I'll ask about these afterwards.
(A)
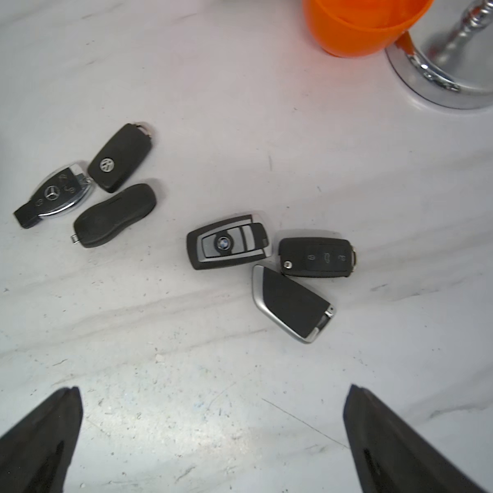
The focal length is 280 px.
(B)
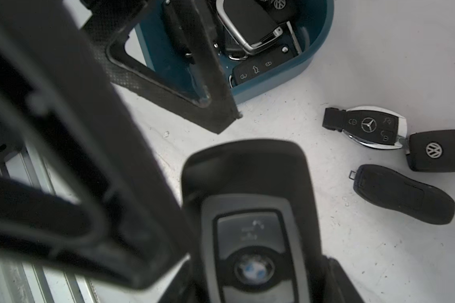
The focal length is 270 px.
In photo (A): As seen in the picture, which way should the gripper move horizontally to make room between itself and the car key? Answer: right
